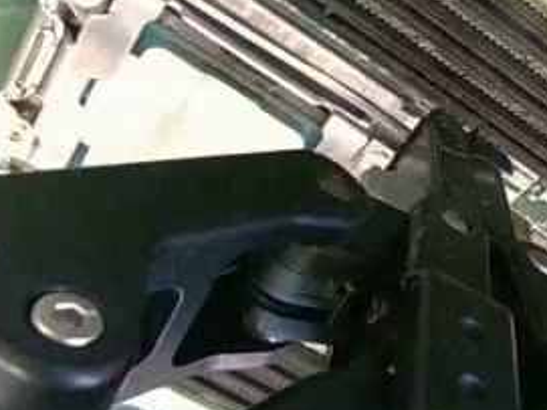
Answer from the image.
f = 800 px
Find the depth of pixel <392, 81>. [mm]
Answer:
166 millimeters
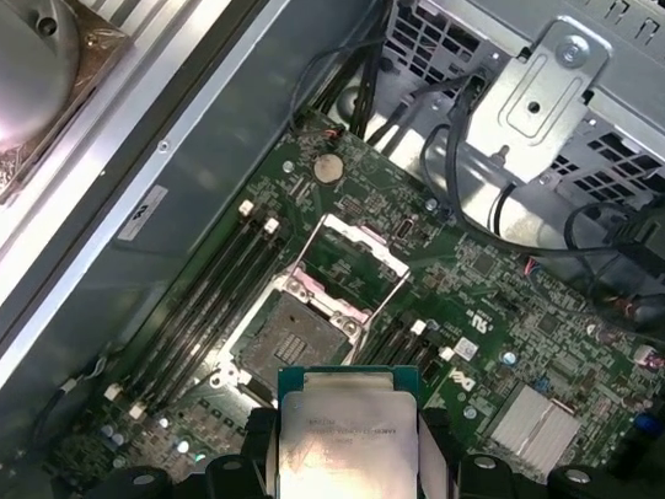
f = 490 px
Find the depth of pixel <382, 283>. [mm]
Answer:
330 millimeters
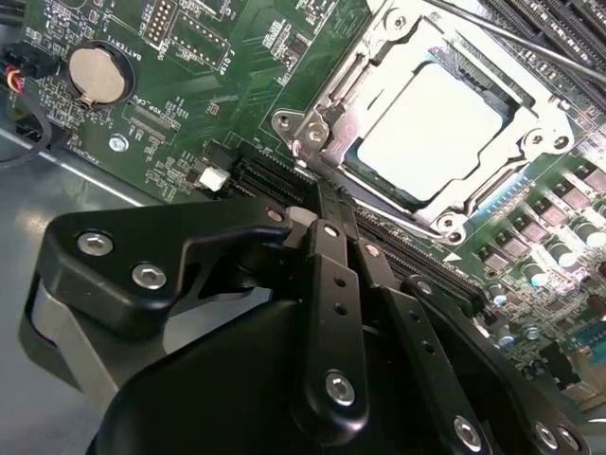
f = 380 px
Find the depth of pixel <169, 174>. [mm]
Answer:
162 millimeters
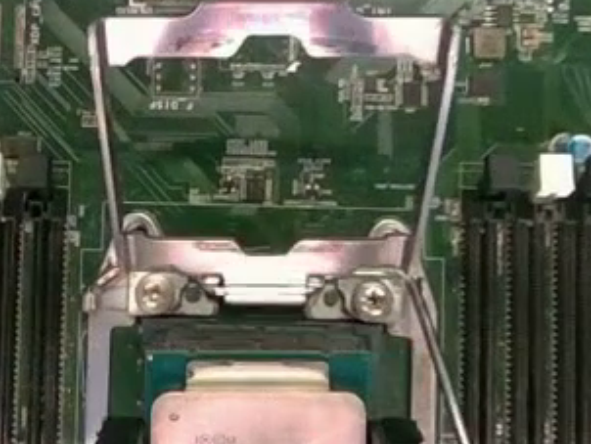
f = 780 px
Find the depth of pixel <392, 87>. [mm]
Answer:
174 millimeters
